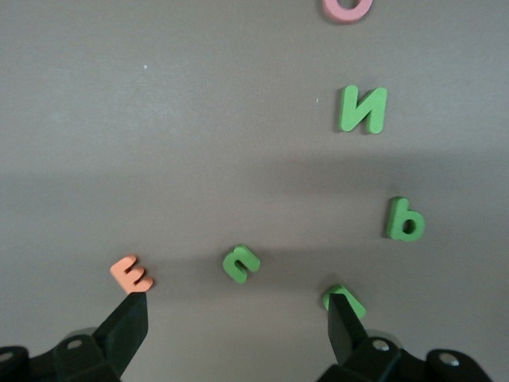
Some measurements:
(1) For the next grasp on the green n-shaped letter at column 230, row 265, shift left or shift right?
Solution: Left
(2) By how much, and which way, is the orange letter at column 131, row 274 off to the side of the gripper (mm)?
Solution: 89 mm to the left
(3) How deep is the orange letter at column 131, row 274 relative to the fingertips, in the gripper's pointing direction (mm)?
Solution: 78 mm
(4) How far should I advance the hand so its fingertips are level with the green n-shaped letter at column 230, row 265 (mm)?
Solution: 76 mm
